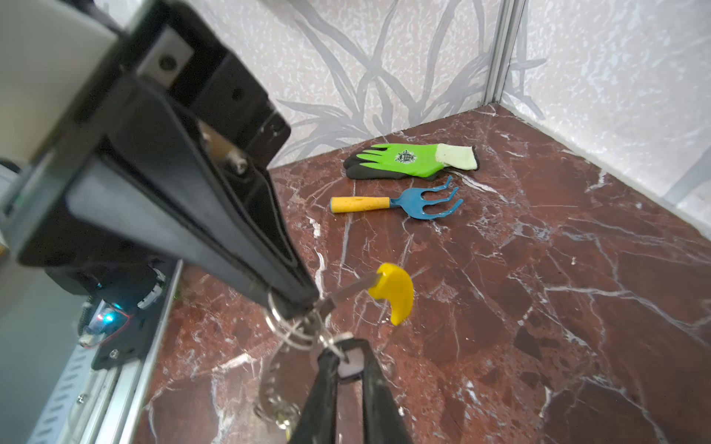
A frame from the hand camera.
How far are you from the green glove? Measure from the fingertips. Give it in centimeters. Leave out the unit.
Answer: 43.4
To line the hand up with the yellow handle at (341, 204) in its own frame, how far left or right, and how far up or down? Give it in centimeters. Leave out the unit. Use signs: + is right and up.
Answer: -0.3, -7.9
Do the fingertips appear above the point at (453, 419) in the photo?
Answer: yes
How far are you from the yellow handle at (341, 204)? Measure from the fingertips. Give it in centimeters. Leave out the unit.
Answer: 34.7
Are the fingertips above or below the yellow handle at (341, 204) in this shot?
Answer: below
